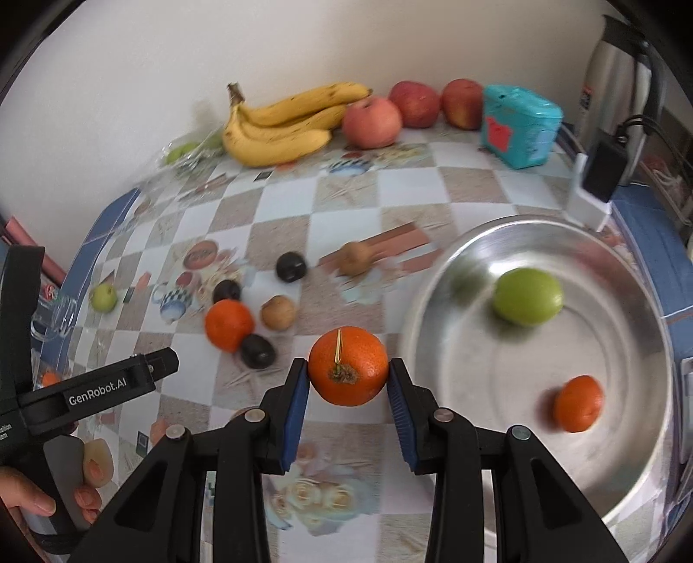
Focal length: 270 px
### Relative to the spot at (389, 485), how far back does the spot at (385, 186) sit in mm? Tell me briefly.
Something like 118 millimetres.

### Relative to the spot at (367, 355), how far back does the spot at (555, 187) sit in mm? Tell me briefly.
Something like 107 millimetres.

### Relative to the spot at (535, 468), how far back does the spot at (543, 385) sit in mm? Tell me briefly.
Something like 88 millimetres.

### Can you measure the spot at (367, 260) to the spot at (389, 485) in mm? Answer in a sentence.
It comes to 156 millimetres.

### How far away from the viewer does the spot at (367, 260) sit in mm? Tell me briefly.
Approximately 194 millimetres.

